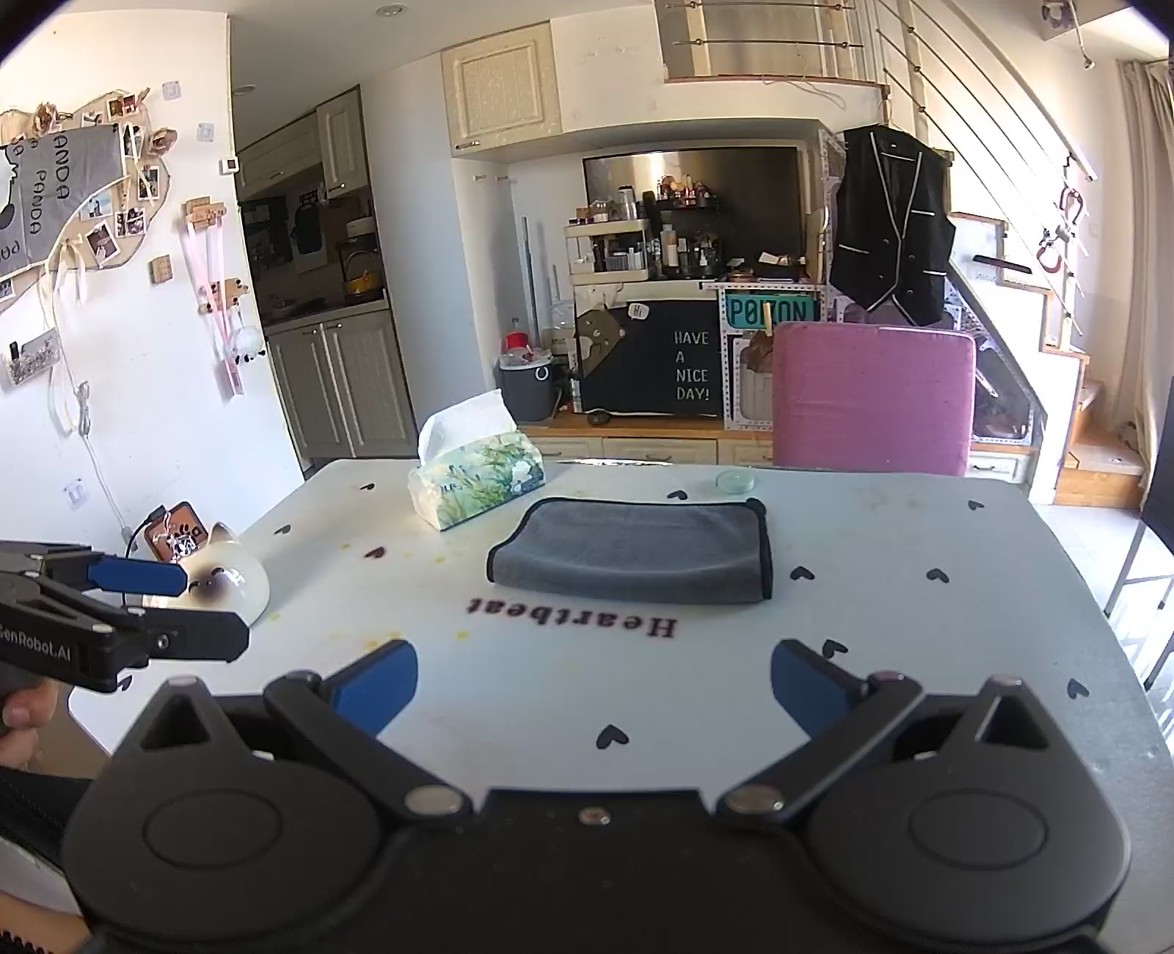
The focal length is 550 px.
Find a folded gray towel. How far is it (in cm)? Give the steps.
Position in the image: (635, 552)
Edges: (489, 551), (770, 551)
Size in the image = 770 - 489 = 281 px
Real size: about 30.1 cm
Distance from the camera = focal length * real size / size in the image = 550 * 30.1 / 281 = 58.9 cm
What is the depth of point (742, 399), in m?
2.08
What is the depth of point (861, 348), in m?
1.62
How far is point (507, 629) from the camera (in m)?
0.53
